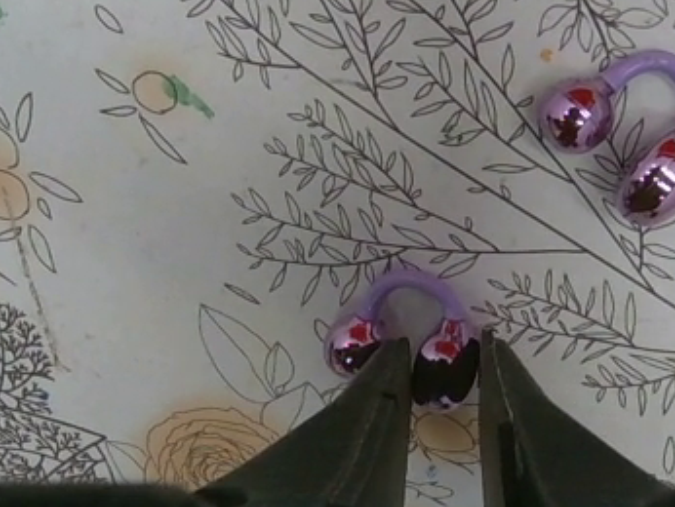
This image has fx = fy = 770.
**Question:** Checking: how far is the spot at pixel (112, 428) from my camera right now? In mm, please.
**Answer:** 184

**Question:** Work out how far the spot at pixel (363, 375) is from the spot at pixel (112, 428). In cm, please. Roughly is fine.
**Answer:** 9

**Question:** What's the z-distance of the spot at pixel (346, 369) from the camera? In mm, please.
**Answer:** 159

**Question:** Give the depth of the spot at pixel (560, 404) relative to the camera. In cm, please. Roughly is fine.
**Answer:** 15

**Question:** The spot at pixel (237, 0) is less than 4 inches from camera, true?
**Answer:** No

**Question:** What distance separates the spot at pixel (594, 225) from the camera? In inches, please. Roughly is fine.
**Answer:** 5

